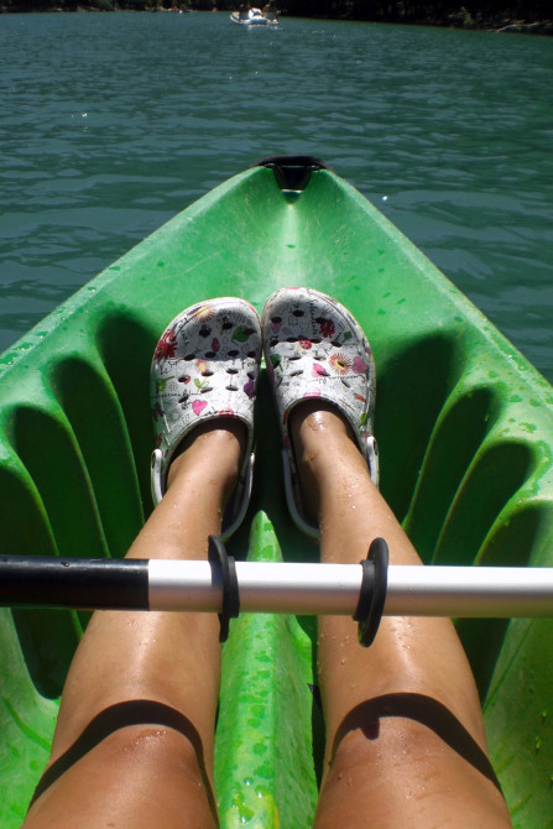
Operator: 0.45 m — is the black drip ring seen at (227, 584) closer than that to the camera? True or false?
Robot: False.
Operator: How much further from the camera does the floral patterned clog seen at (318, 373) appear to be than the spot at pixel (132, 621)? Measure in metres.
Robot: 0.268 m.
Operator: Roughly how far is the black drip ring seen at (227, 584) from the floral patterned clog seen at (318, 373) in the actual scene? Measure in metres.
Robot: 0.387 m.
